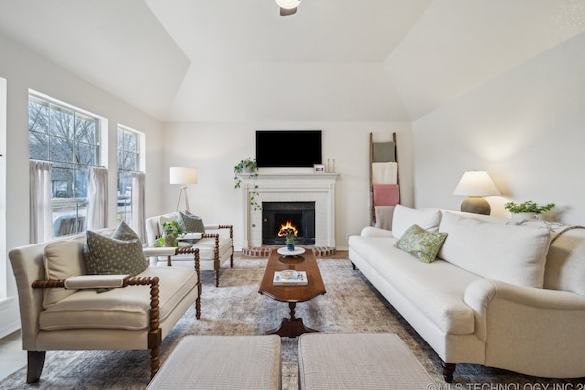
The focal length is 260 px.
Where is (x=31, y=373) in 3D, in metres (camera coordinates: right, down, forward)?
(-1.63, 1.11, 1.63)

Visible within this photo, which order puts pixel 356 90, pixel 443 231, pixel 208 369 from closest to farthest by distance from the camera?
pixel 208 369, pixel 443 231, pixel 356 90

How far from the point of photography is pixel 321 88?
14.6ft

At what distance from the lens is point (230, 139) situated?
499cm

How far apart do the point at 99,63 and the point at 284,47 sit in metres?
2.29

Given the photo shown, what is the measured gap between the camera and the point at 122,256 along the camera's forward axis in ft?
6.30

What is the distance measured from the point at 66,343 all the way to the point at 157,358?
1.84ft

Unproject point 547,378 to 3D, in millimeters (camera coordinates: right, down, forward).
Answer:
(1630, 1170, 1714)

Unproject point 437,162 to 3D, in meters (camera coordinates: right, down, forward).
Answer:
(2.40, -0.54, 4.36)

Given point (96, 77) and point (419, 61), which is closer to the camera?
point (96, 77)

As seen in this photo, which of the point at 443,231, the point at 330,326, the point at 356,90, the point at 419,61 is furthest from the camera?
the point at 356,90

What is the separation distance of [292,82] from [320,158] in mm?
1465

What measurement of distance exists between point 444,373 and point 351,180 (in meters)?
3.70

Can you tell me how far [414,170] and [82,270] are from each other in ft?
16.9

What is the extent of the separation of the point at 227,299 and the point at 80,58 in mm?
3012

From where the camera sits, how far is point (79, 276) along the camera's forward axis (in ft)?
5.71

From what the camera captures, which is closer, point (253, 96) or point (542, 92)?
point (542, 92)

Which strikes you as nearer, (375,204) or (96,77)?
(96,77)

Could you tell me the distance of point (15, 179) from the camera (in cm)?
224

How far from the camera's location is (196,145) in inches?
196

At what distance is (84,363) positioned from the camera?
1824 millimetres

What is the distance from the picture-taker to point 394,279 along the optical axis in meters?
2.34

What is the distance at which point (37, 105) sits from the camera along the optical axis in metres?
2.56
